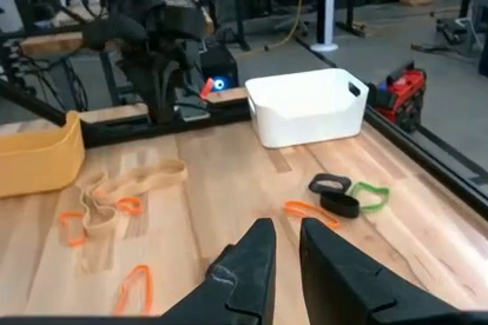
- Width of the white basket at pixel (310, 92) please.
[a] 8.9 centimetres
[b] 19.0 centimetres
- b
